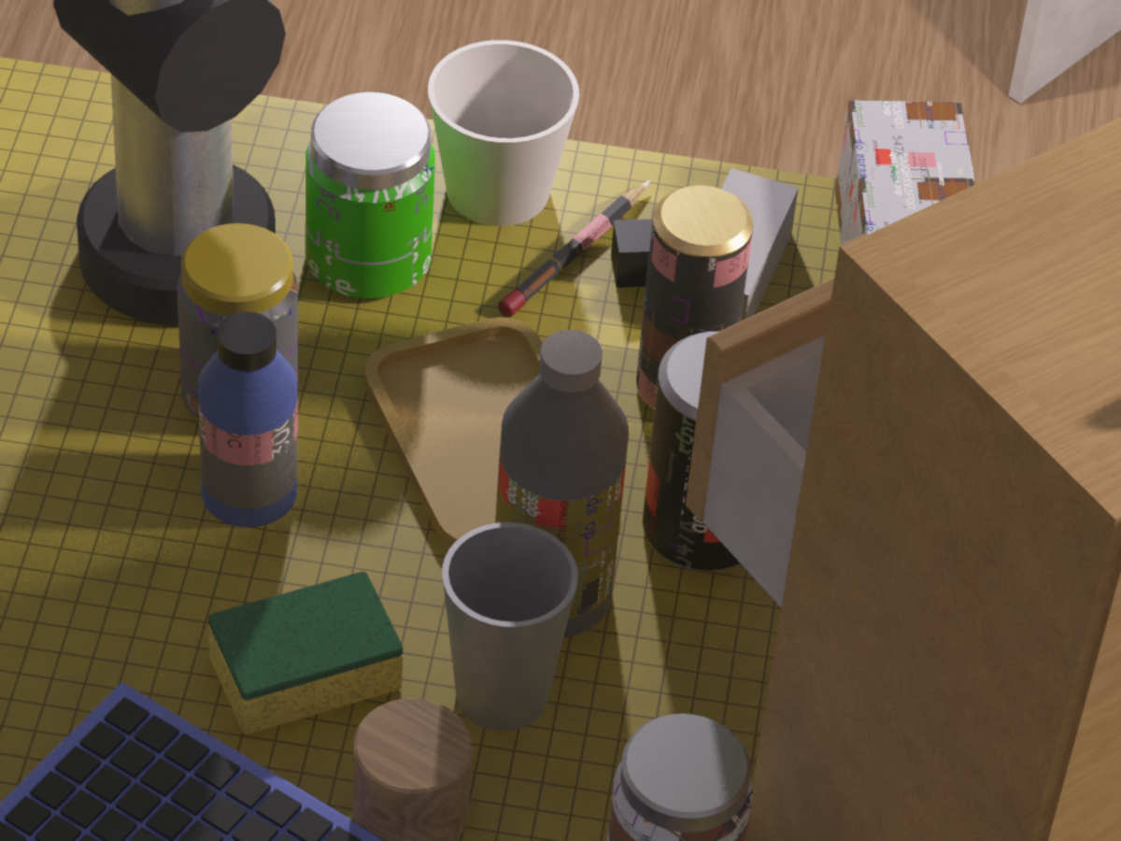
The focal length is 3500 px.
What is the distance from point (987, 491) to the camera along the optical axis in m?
1.401

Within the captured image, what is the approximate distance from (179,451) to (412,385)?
135 millimetres

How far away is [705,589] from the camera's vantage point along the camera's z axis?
184.0 cm

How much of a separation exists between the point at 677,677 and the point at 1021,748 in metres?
0.363

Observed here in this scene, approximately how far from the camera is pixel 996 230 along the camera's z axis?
143.5 centimetres

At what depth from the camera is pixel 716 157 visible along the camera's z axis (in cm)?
313.1

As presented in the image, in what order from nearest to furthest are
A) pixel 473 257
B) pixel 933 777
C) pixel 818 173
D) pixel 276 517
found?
pixel 933 777 → pixel 276 517 → pixel 473 257 → pixel 818 173

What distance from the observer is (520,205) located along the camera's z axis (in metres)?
2.003

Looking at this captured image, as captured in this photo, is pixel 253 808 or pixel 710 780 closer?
pixel 710 780

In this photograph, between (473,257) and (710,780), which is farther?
(473,257)

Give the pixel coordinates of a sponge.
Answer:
[305, 652]

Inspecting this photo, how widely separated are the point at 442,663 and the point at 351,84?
1445mm

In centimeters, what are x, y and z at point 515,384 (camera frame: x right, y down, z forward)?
(-2.5, -2.0, 192.8)

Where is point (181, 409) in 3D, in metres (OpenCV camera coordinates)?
(-0.207, -0.006, 1.905)

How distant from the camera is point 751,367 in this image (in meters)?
1.610

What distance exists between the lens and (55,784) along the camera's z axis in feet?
5.613

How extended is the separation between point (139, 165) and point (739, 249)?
33.1 centimetres

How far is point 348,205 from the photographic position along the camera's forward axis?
1911 millimetres
